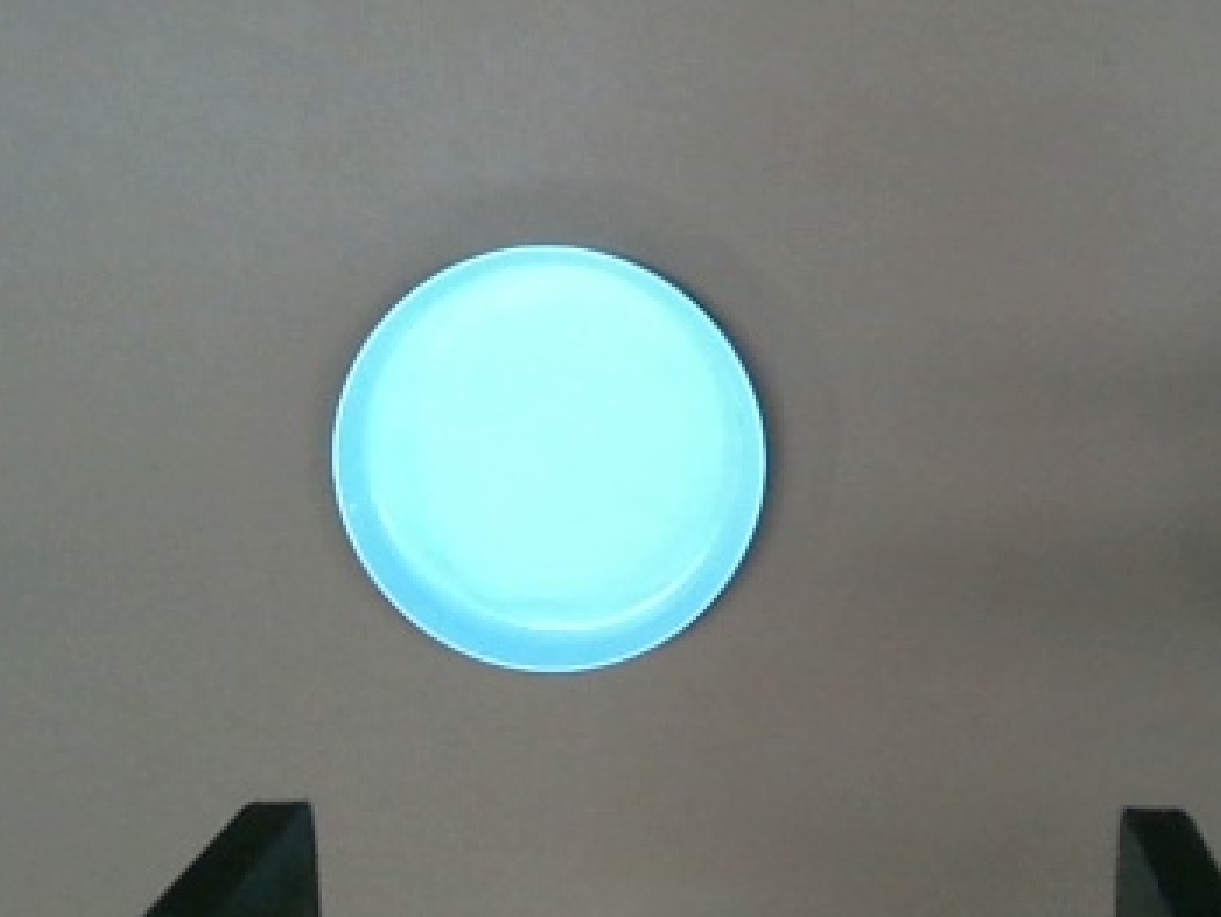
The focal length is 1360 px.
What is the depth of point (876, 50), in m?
0.587
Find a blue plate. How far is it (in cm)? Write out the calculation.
Pixel: (551, 460)
Opposite edges: (334, 460), (767, 460)
Apparent span = 767 - 334 = 433 px
Physical span: about 18.7 cm
Depth = focal length * physical span / apparent span = 1360 * 18.7 / 433 = 58.7 cm
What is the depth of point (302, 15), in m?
0.581
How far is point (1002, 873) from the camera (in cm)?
62.7
